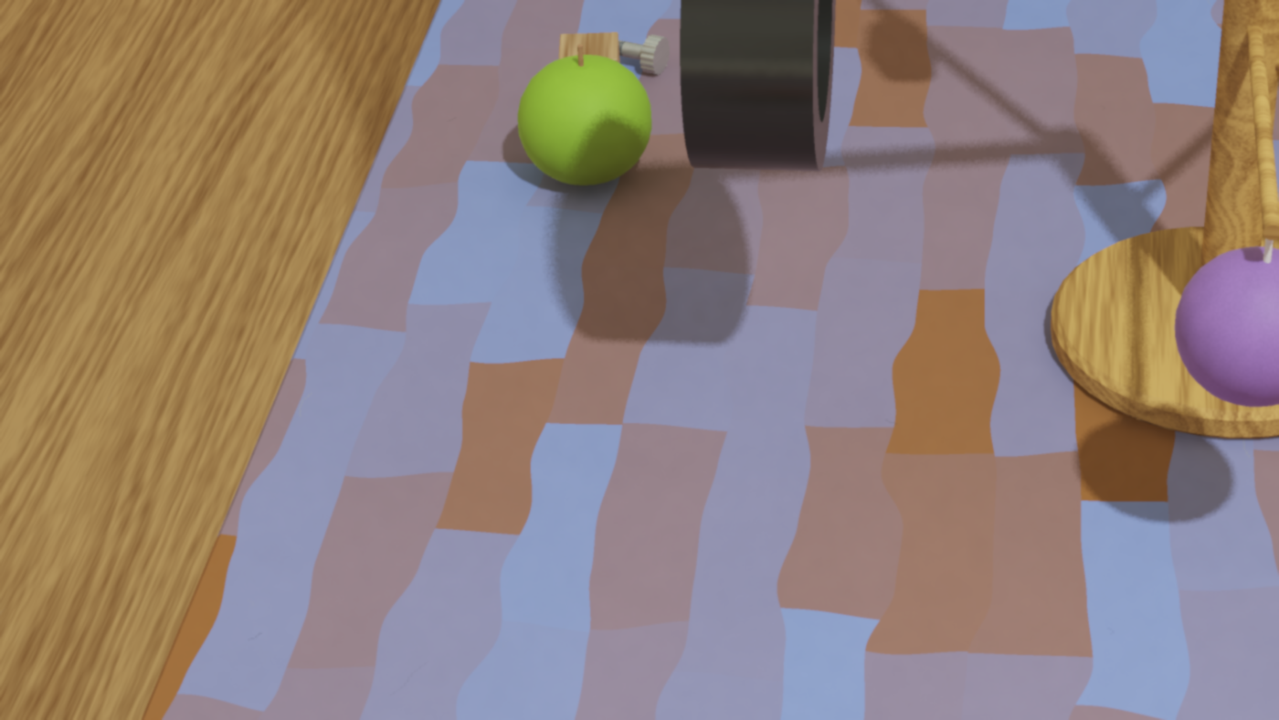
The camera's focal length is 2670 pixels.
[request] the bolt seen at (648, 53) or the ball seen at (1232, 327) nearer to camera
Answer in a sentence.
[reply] Between the bolt seen at (648, 53) and the ball seen at (1232, 327), the one that comes first in depth is the ball.
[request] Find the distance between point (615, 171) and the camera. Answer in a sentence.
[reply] The camera is separated from point (615, 171) by 1.24 m.
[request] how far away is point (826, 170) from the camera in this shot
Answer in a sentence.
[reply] The z-distance from the camera to point (826, 170) is 1.26 m.
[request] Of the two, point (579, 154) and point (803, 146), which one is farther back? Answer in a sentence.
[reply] Between point (579, 154) and point (803, 146), the object deeper in the scene is point (579, 154).
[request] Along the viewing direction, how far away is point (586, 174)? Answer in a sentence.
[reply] The distance from the camera to point (586, 174) comes out to 1.23 m.
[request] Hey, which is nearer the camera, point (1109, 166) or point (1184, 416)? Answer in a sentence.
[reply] Of point (1109, 166) and point (1184, 416), the lower depth value goes to point (1184, 416).
